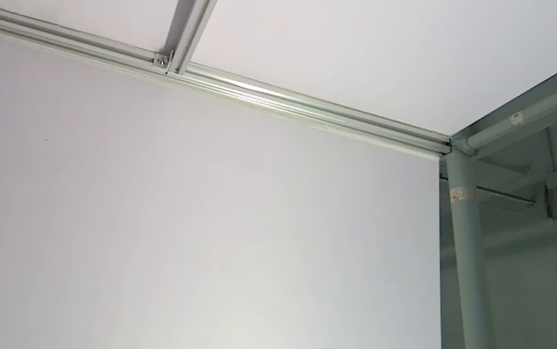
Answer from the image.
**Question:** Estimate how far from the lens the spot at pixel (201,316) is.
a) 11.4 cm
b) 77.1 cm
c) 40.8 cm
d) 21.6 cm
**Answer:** b) 77.1 cm

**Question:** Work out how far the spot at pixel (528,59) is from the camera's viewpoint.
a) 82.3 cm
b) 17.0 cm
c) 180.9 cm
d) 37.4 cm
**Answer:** a) 82.3 cm

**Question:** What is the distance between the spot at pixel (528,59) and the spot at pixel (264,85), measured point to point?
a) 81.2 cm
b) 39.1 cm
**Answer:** b) 39.1 cm

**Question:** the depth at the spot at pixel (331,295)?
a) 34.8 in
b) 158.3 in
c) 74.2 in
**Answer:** a) 34.8 in

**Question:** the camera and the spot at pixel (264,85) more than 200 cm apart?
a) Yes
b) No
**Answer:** b) No

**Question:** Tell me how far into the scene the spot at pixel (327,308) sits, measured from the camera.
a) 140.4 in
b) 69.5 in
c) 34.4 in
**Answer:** c) 34.4 in

